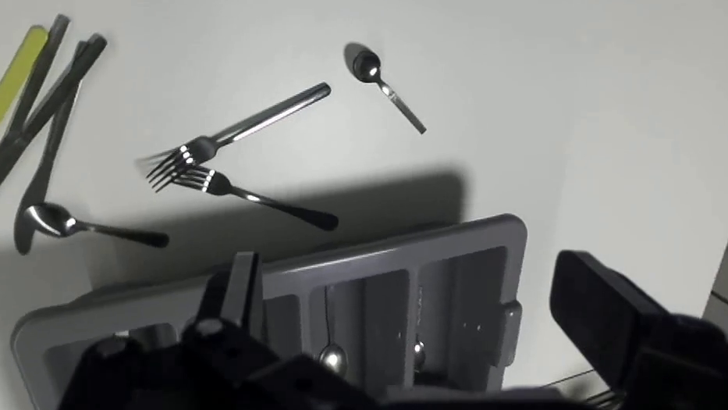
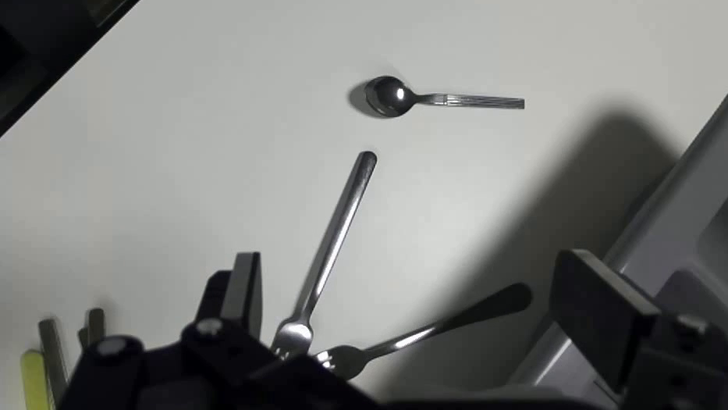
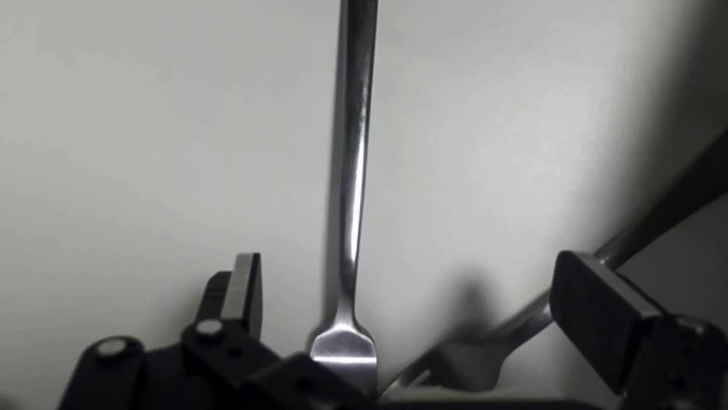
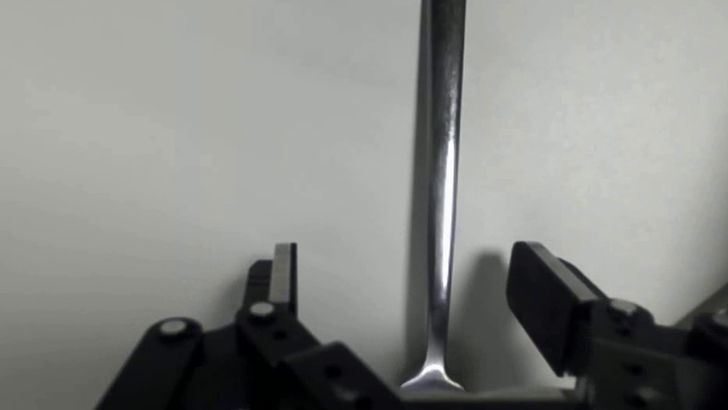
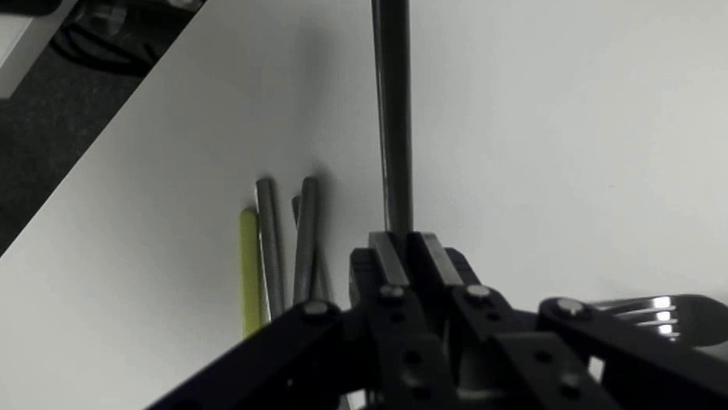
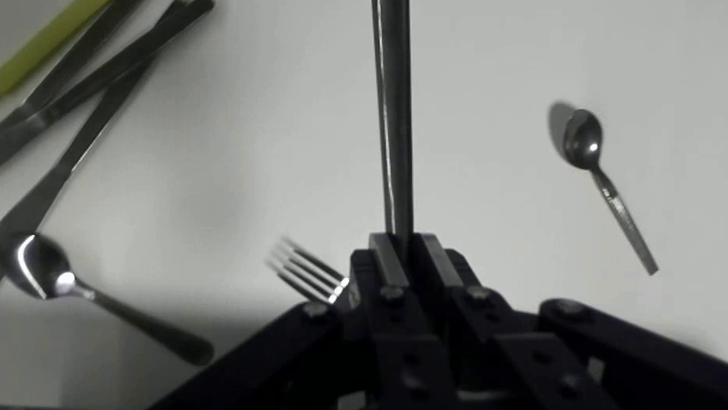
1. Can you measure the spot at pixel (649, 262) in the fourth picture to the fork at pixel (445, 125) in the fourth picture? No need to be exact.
78 millimeters
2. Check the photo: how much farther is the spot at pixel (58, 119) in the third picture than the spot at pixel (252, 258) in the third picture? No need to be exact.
43 millimeters
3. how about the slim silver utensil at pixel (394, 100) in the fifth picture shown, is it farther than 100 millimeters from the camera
yes
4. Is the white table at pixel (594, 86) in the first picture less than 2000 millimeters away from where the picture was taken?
yes
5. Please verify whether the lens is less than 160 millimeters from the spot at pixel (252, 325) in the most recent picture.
no
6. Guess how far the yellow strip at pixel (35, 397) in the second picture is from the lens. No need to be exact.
320 millimeters
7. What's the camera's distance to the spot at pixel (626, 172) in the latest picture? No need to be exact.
389 millimeters
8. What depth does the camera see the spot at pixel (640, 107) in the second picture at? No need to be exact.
466 millimeters
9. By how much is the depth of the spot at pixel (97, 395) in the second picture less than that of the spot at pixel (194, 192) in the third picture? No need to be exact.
106 millimeters
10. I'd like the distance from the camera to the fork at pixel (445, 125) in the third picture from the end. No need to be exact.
180 millimeters
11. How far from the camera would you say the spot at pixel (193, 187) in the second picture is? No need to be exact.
362 millimeters
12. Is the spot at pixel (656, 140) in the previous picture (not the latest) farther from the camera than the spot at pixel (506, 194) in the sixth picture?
no
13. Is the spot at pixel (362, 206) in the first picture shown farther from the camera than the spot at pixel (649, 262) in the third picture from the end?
yes
